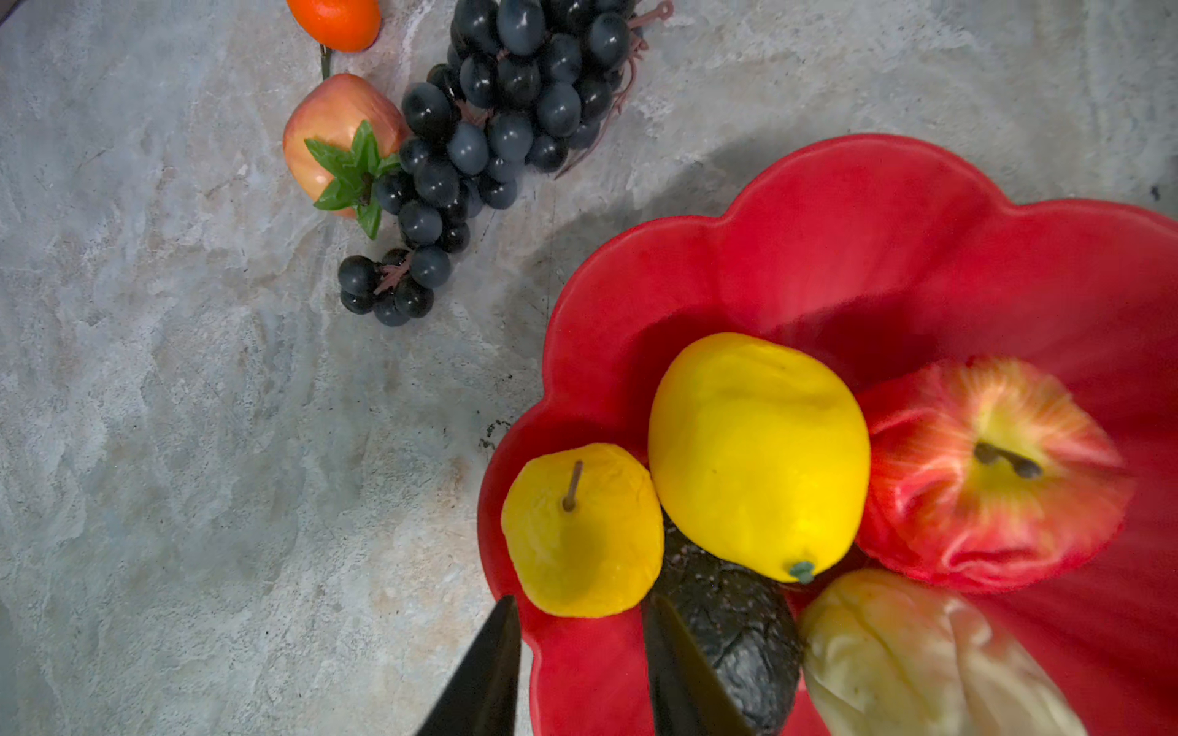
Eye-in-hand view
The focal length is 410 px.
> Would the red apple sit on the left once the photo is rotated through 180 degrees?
yes
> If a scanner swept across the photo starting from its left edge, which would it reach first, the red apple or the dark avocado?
the dark avocado
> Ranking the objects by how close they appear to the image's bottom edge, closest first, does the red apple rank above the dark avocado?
no
